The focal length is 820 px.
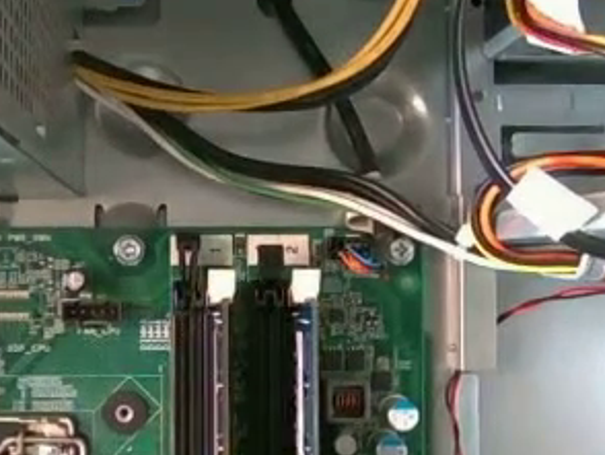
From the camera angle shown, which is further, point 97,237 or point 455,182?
point 455,182

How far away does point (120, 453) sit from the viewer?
0.687 feet

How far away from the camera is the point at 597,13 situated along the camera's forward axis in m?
0.184

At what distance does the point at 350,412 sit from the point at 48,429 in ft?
0.260

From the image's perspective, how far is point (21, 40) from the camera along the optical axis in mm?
135

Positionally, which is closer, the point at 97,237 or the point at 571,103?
the point at 97,237

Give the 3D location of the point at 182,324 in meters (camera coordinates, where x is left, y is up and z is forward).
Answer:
(0.032, -0.025, 0.212)

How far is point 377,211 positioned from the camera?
0.711 ft

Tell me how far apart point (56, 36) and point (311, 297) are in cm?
8.4

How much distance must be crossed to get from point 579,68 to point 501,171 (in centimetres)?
8.6

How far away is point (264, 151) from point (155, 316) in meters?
0.055

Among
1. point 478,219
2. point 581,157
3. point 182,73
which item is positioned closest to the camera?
point 581,157

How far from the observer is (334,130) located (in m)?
0.234

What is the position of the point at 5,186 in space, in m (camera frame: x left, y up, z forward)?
(0.072, 0.010, 0.191)

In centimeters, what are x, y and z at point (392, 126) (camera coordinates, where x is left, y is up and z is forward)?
(-2.4, 2.8, 23.7)

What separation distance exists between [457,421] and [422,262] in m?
0.047

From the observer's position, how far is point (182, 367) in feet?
0.692

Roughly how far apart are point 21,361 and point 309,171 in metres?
0.092

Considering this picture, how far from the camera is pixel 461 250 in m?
0.214

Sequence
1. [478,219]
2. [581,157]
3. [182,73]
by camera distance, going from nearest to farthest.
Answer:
[581,157] < [478,219] < [182,73]

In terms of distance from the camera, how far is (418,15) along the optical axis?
23.9cm

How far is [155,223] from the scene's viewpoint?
22.3cm

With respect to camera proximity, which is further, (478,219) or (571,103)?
(571,103)
